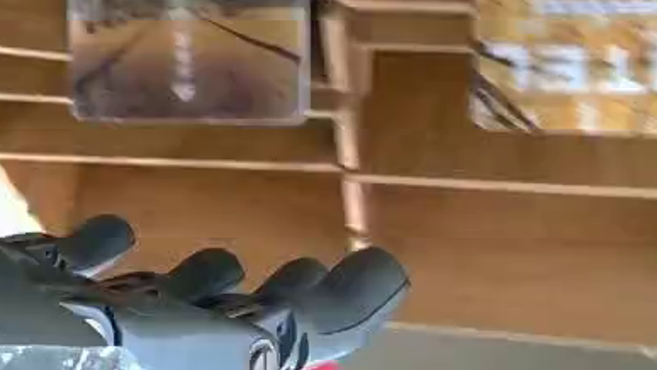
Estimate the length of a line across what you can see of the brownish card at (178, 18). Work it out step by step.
Actual span ~ 5.7 cm
Endpoints: (67, 18), (311, 18)
Apparent span = 311 - 67 = 244 px
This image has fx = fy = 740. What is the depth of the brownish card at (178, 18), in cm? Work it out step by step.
Depth = focal length * actual span / apparent span = 740 * 5.7 / 244 = 17.3 cm
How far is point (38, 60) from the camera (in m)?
0.192
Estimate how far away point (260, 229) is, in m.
0.253
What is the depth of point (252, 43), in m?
0.161
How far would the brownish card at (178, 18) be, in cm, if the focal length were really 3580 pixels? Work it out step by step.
Depth = focal length * actual span / apparent span = 3580 * 5.7 / 244 = 83.6 cm
